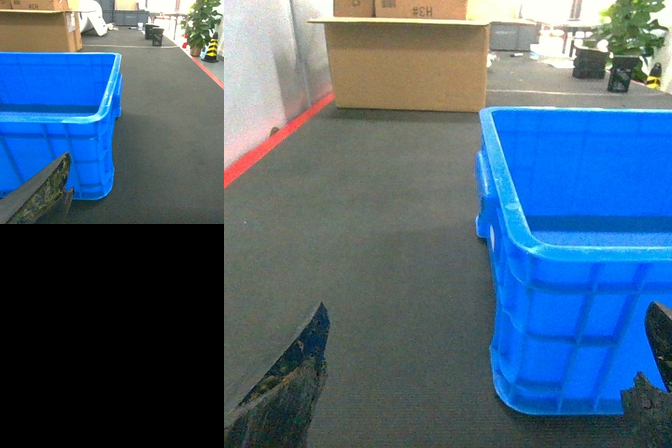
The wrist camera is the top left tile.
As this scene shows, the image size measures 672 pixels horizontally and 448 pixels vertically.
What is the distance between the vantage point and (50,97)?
1.895 feet

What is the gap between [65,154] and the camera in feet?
0.33

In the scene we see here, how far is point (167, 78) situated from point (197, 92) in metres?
0.17

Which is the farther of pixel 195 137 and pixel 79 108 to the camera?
pixel 79 108

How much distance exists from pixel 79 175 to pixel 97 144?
0.07 m

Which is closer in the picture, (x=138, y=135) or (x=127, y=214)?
(x=127, y=214)

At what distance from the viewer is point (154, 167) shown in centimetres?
37.3

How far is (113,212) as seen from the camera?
30.0 centimetres

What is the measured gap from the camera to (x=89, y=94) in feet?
1.83

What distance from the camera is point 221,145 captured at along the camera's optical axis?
419 millimetres

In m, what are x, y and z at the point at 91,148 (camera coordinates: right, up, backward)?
(-0.028, -0.050, -0.259)

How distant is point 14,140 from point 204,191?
12.49 inches

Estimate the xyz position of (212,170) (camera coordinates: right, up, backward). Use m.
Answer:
(0.203, -0.117, -0.357)

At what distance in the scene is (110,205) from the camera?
0.31 meters

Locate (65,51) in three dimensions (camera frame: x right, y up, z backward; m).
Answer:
(-0.279, 0.367, -1.167)

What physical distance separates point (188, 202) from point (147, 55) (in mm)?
1027

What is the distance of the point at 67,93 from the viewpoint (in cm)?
56.3

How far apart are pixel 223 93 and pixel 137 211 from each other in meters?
0.60

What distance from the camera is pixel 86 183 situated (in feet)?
0.98

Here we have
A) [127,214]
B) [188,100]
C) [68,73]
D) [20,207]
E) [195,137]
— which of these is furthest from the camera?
[188,100]

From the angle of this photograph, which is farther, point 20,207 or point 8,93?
point 8,93

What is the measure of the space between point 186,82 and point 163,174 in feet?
1.79

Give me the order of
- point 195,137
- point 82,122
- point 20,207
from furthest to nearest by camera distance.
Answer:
point 195,137 > point 82,122 > point 20,207
